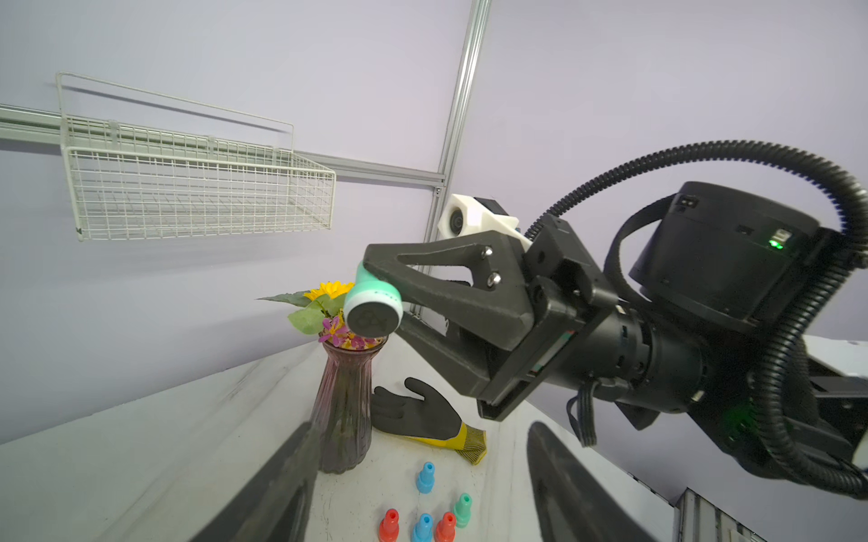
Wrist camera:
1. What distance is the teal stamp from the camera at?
5.2 in.
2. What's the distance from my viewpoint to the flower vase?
17.1 in.
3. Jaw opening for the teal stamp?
1.0 in.
